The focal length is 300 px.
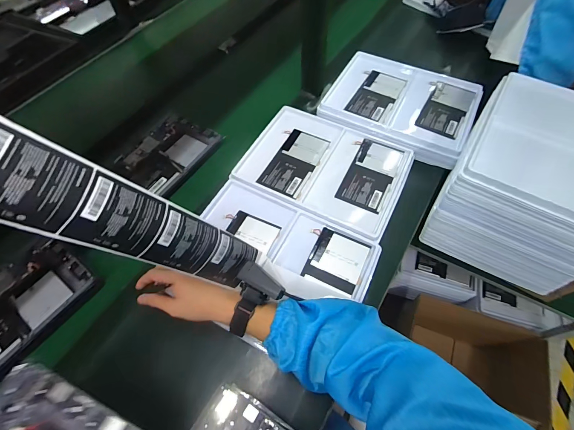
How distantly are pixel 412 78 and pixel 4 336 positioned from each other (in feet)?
3.136

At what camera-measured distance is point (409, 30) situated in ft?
2.983

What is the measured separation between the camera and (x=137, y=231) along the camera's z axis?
0.324 metres

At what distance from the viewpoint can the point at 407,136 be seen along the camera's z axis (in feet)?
2.098

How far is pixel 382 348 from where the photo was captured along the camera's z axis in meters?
0.347

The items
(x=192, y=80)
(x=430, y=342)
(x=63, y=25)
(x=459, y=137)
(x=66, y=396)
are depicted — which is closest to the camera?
(x=66, y=396)

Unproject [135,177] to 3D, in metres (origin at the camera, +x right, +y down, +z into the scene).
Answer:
(-0.317, -0.079, 0.625)

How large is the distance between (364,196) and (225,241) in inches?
12.06

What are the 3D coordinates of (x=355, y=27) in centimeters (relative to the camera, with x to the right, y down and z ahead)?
(20.8, -57.4, 91.2)

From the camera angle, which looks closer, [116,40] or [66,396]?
[66,396]

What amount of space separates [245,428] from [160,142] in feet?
1.888

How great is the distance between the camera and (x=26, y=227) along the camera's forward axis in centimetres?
26.6

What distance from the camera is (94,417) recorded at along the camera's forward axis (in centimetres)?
32.2

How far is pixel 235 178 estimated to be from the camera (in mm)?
605

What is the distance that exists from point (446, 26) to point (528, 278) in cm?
75.0

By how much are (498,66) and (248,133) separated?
2.186ft

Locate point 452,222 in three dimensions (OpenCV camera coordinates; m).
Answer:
(0.310, 0.014, 0.557)

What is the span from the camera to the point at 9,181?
0.242 meters

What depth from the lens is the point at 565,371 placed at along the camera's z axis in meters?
1.073

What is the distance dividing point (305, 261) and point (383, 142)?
32.9 centimetres

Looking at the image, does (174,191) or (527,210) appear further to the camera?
(174,191)

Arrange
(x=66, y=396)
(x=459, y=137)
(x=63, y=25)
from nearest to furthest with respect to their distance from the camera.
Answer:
(x=66, y=396), (x=459, y=137), (x=63, y=25)

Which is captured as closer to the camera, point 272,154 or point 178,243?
point 178,243
